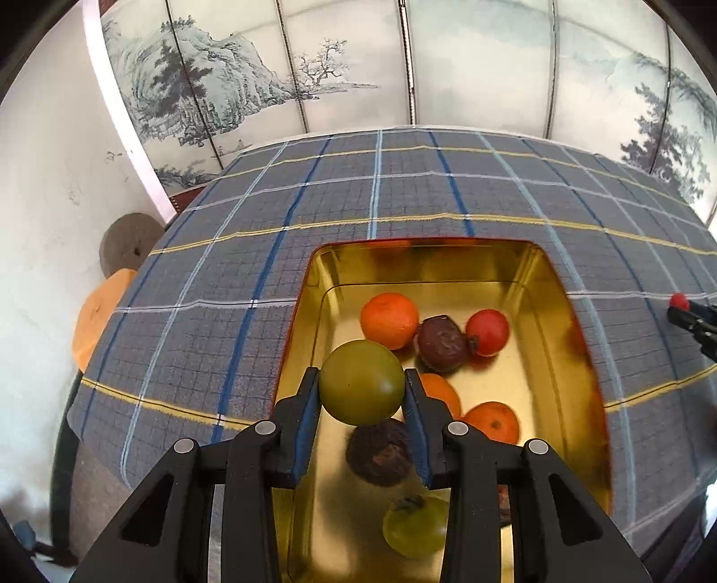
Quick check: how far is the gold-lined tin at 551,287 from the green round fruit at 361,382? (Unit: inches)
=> Around 6.1 inches.
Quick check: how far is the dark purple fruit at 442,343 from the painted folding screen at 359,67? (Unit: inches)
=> Around 38.3 inches.
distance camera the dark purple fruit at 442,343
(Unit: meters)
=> About 0.163 meters.
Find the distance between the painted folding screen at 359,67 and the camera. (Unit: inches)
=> The camera is 26.8 inches from the painted folding screen at 359,67.
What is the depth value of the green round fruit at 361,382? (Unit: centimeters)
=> About 9.5 centimeters from the camera.
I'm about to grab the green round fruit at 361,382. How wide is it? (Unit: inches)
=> About 1.3 inches, judging by the image.
